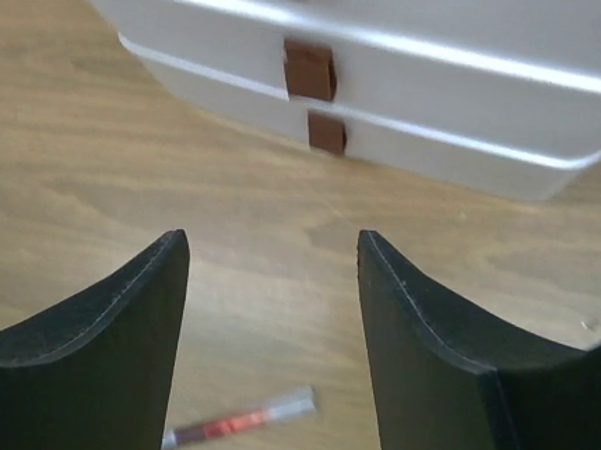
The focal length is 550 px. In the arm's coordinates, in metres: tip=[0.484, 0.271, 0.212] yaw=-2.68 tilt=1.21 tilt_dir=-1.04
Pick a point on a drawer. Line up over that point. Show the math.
Drawer: at (408, 80)
Spot straight below the gripper: (342, 307)
Gap right in the picture ≈ 0.043 m
Gap up in the picture ≈ 0.080 m
Picture right, in the arm's axes = (cos(yaw), sin(yaw)) = (cos(-2.68), sin(-2.68)) = (-0.895, -0.445)
Picture up, in the arm's axes = (-sin(yaw), cos(yaw)) = (0.445, -0.895)
Move = gap right · picture right + gap up · picture up = 0.043 · (-0.895, -0.445) + 0.080 · (0.445, -0.895) = (-0.003, -0.091) m
New position = tip + move = (0.484, 0.271) + (-0.003, -0.091) = (0.481, 0.180) m
Distance to move = √((-0.003)² + (-0.091)²) = 0.091 m
Already lined up (within 0.02 m)? 0.091 ≥ 0.02, so no
